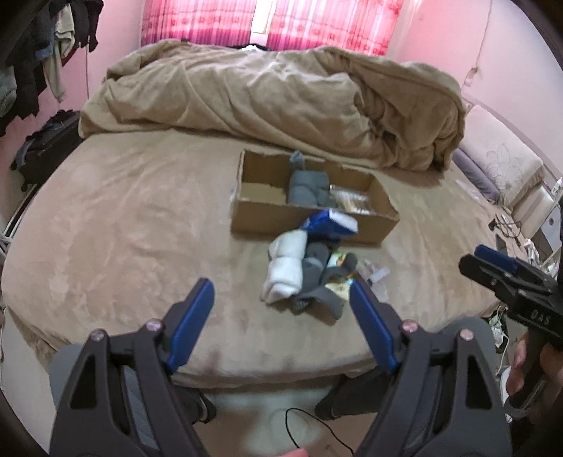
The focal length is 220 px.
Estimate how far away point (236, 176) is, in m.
0.399
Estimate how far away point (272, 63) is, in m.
0.554
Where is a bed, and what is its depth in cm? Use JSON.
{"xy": [123, 218], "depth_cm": 27.6}
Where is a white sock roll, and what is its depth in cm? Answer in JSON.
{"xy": [285, 270], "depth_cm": 24.3}
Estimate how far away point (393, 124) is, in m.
0.502
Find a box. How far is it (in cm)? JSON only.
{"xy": [312, 219], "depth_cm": 27.5}
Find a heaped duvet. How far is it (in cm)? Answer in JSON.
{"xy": [274, 102], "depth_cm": 44.7}
